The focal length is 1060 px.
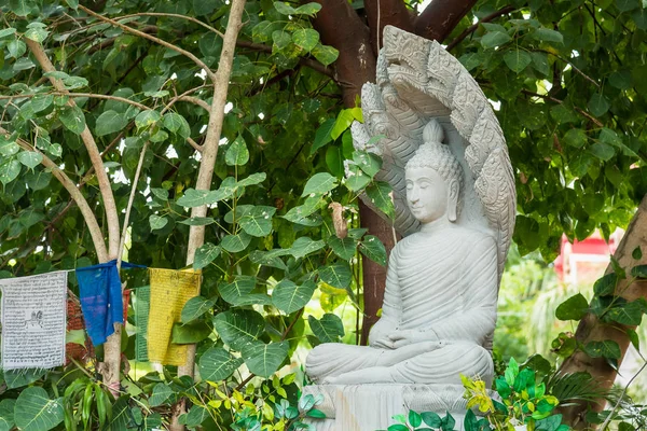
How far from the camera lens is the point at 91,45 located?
18.1 feet

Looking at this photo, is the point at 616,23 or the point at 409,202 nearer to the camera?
the point at 409,202

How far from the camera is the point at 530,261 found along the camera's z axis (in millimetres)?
17797

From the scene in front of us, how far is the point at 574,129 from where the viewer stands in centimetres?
505

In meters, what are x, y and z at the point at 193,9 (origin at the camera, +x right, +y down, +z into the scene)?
(-0.64, -1.02, 5.23)

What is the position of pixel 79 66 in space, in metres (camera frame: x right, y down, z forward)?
(-1.25, -0.76, 5.41)

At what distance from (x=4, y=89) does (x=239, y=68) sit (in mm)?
1248

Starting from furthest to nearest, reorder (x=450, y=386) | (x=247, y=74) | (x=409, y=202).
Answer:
(x=247, y=74), (x=409, y=202), (x=450, y=386)

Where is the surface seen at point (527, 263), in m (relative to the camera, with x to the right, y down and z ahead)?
(3.45, 0.81, 17.83)

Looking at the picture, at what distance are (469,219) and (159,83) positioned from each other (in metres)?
1.77

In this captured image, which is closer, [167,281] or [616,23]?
[167,281]

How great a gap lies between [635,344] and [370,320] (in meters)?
1.26

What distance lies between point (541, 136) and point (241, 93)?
172 centimetres

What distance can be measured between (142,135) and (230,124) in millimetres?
723

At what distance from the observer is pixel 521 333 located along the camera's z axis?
15.7 m

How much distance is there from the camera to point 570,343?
535cm

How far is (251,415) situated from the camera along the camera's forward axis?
140 inches

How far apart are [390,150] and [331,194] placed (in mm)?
314

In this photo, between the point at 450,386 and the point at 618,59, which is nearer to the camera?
the point at 450,386

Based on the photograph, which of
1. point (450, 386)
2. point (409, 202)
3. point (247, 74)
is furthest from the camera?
point (247, 74)

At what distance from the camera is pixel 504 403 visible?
318cm

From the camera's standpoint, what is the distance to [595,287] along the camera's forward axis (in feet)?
16.9

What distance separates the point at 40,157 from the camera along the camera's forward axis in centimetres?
404
